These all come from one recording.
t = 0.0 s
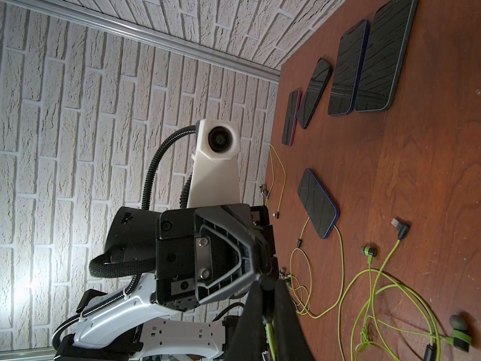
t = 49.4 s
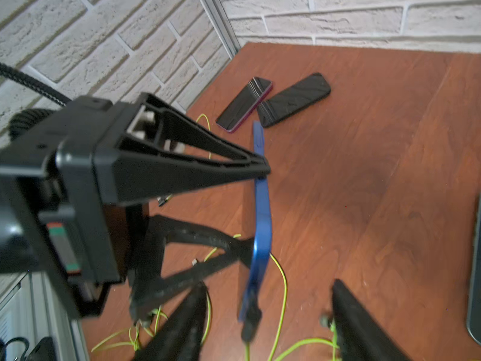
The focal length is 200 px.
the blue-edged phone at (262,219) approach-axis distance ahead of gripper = 2.0 cm
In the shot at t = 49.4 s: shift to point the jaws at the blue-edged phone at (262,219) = 0.4 cm left, 2.5 cm up
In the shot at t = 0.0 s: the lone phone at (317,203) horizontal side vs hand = right
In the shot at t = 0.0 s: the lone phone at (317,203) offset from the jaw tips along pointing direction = 28.4 cm
